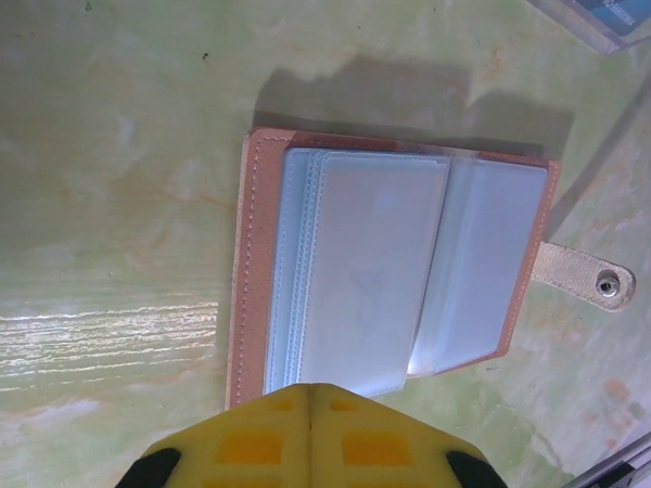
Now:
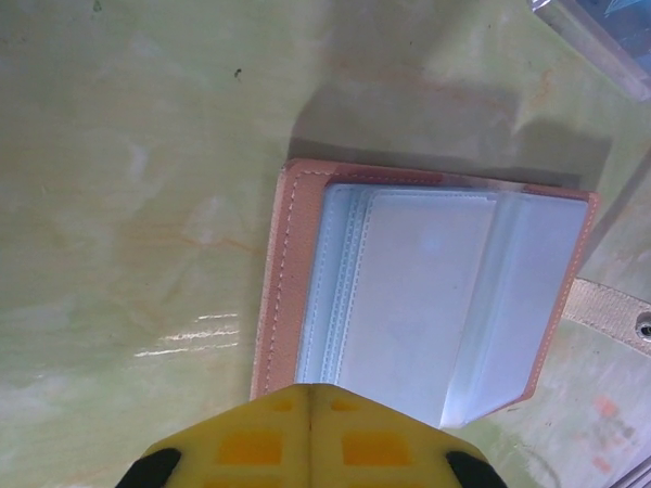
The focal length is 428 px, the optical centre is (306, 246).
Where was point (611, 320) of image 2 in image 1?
[576, 280]
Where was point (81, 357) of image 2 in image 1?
[86, 290]
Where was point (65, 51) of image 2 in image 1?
[65, 42]
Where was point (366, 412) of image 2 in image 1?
on the gripper
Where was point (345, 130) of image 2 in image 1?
[303, 103]
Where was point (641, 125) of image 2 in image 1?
[605, 97]
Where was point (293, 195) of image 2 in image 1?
[256, 158]
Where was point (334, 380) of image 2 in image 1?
[302, 322]
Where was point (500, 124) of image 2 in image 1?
[454, 97]
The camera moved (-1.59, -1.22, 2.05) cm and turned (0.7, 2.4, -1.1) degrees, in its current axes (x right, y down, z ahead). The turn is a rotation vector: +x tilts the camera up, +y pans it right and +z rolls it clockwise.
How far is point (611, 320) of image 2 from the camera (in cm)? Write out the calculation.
Same point in image 1: (576, 280)
Lens distortion: small
Without the rotation = (576, 280) rotated by (-0.7, -2.4, 1.1) degrees = (551, 289)
Shift in x = 551 − 611 = -60 px
Pixels from centre = 551 − 306 = 245 px
Depth = (focal length × move right − pixels from centre × move ahead) / shift = (428 × (-1.59) − 245 × 2.05) / (-60) = (-680.52 − 502.25) / (-60) = -1182.77 / (-60) = 19.7 cm
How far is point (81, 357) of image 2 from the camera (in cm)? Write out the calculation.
Same point in image 1: (86, 290)
Lens distortion: small
Without the rotation = (86, 290) rotated by (-0.7, -2.4, 1.1) degrees = (62, 292)
Shift in y = 292 − 357 = -65 px
Pixels from centre = 292 − 246 = 46 px
Depth = (focal length × move down − pixels from centre × move ahead) / shift = (428 × (-1.22) − 46 × 2.05) / (-65) = (-522.16 − 94.3) / (-65) = -616.46 / (-65) = 9.5 cm
